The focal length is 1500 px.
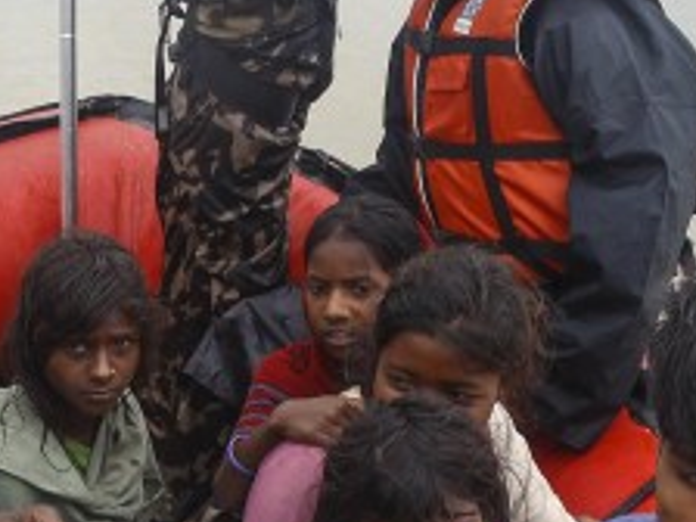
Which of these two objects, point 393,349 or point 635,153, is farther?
point 635,153

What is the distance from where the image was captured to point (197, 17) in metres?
2.99

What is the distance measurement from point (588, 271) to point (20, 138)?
1.39 metres

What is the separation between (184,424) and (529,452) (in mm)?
806

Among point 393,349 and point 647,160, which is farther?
point 647,160

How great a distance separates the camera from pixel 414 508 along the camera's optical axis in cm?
176

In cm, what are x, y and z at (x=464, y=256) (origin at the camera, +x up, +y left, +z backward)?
(1, -16, -221)

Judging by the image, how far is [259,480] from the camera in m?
2.08

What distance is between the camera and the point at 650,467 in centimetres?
257

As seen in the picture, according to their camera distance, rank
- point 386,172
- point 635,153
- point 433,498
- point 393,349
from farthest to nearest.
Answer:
point 386,172 → point 635,153 → point 393,349 → point 433,498

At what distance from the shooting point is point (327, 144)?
911 centimetres

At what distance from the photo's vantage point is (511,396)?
2.31 metres

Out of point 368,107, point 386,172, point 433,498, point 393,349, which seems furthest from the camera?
point 368,107

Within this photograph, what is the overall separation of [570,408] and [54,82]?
7.62 m

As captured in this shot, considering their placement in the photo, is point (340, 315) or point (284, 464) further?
point (340, 315)

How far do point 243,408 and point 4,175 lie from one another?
955mm

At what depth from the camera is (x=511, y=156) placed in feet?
8.89

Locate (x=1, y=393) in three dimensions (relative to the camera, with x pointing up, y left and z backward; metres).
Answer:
(-0.21, 0.55, -2.33)

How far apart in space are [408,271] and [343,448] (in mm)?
406

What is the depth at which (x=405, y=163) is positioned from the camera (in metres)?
3.00

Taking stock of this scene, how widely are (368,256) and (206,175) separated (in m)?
0.61

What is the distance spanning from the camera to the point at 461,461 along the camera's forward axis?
5.95ft

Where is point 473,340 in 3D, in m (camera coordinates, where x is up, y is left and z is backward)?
(-0.11, -0.17, -2.13)
